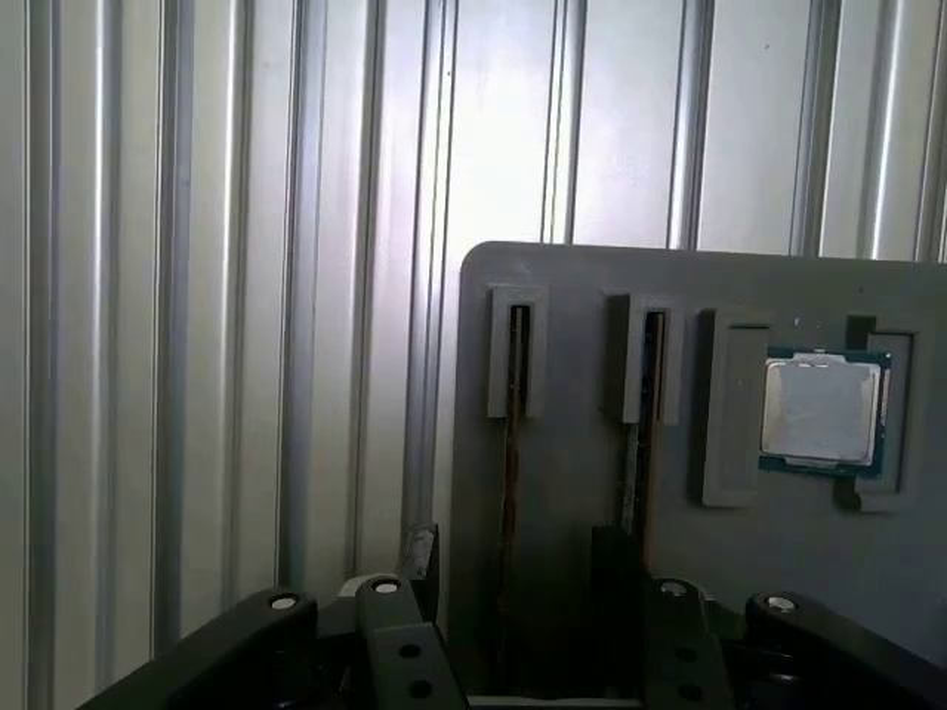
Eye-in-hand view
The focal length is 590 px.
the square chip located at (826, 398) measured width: 3.3 centimetres
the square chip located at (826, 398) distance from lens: 16.8 centimetres
